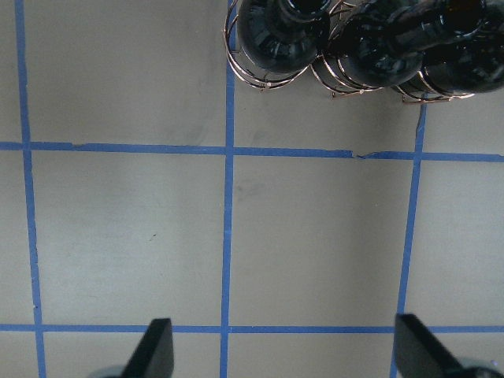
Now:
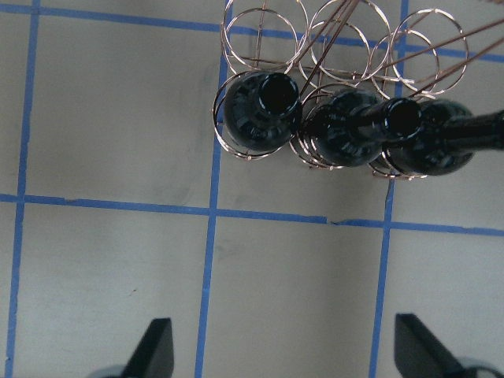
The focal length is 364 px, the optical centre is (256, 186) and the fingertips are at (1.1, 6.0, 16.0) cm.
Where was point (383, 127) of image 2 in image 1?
[437, 25]
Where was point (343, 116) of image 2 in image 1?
[379, 24]
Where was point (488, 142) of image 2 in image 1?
out of view
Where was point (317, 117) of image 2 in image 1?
[347, 31]
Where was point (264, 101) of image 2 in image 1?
[292, 0]
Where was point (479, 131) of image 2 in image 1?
out of view
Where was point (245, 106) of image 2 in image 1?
[264, 18]
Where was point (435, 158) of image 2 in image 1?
[483, 72]
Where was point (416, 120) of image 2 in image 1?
[480, 12]
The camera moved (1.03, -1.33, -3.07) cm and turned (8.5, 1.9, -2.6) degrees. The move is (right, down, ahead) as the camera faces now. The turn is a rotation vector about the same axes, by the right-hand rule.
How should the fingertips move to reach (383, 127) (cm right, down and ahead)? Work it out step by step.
Match in image 1: (437, 25)
Lens distortion: small
Corrected for the turn = (437, 25) rotated by (-8.5, -1.9, 2.6) degrees = (419, 95)
Disparity in x = 419 - 383 = 36 px
Pixels from centre = 419 - 256 = 163 px
Depth = (focal length * move right - pixels from centre * move ahead) / disparity = (364 * 1.03 - 163 * (-3.07)) / 36 = (374.92 - (-500.41)) / 36 = 875.33 / 36 = 24.3 cm
Right of the camera = (x - centre x) * depth / focal length = (383 - 256) * 24.3 / 364 = 8.5 cm
Down from the camera = (y - centre y) * depth / focal length = (127 - 186) * 24.3 / 364 = -3.9 cm
From the fingertips = (right, down, depth) - fingertips = (8.5, -3.9, 24.3) - (1.1, 6.0, 16.0) = (7.4, -9.9, 8.3) cm
Between the fingers? no
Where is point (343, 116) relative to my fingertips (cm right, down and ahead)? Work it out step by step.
Match in image 1: (379, 24)
Lens distortion: small
Corrected for the turn = (379, 24) rotated by (-8.5, -1.9, 2.6) degrees = (365, 91)
Disparity in y = 91 - 116 = -25 px
Pixels from centre = 91 - 186 = -95 px
Depth = (focal length * move down - pixels from centre * move ahead) / disparity = (364 * (-1.33) - (-95) * (-3.07)) / (-25) = (-484.12 - 291.65) / (-25) = -775.77 / (-25) = 31.0 cm
Right of the camera = (x - centre x) * depth / focal length = (343 - 256) * 31.0 / 364 = 7.4 cm
Down from the camera = (y - centre y) * depth / focal length = (116 - 186) * 31.0 / 364 = -6.0 cm
From the fingertips = (right, down, depth) - fingertips = (7.4, -6.0, 31.0) - (1.1, 6.0, 16.0) = (6.3, -12.0, 15.0) cm
Between the fingers? no
